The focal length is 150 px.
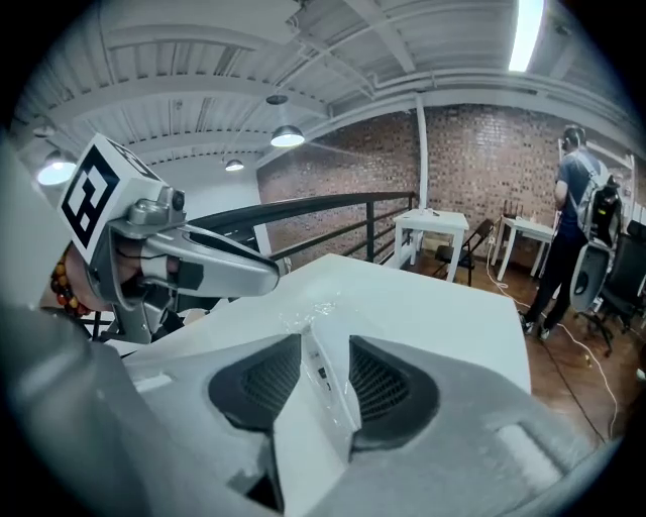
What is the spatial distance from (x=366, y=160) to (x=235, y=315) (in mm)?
3060

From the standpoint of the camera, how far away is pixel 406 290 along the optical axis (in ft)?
1.131

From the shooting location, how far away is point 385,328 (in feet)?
0.851

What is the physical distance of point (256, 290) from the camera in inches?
4.36

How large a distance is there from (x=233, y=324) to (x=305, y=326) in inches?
6.74

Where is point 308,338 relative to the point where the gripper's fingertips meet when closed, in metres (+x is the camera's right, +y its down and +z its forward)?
(-0.022, 0.093, 0.159)

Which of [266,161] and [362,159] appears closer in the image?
[362,159]

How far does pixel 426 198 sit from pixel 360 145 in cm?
152.2

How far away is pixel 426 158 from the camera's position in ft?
5.716

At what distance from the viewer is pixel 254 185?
14.743 ft

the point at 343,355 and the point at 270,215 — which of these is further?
the point at 270,215

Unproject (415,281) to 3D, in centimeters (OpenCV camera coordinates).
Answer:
(24.5, 5.5, 37.0)

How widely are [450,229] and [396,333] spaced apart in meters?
1.147

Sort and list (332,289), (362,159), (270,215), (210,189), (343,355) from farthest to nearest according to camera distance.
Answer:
(210,189)
(362,159)
(270,215)
(332,289)
(343,355)

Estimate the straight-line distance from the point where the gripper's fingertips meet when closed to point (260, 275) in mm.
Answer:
58

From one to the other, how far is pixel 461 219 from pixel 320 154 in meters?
3.031

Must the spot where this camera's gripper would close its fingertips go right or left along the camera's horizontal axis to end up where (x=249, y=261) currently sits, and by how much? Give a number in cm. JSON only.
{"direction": "left", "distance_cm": 4.9}

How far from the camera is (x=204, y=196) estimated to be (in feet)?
11.371

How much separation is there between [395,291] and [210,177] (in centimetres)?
518.3

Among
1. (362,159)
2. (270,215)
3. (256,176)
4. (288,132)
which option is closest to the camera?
(270,215)

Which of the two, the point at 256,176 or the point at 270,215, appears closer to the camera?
the point at 270,215

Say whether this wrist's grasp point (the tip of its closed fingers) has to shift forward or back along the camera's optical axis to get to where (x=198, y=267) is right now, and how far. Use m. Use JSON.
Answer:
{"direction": "back", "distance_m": 0.028}

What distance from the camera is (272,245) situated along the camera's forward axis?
18.176 ft

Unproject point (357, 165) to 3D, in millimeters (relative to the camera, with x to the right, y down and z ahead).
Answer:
(649, -1821, 2584)

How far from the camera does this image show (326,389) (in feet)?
0.593

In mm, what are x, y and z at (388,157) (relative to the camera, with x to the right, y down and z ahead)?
(1100, -1775, 2197)

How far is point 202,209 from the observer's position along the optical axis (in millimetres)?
3522
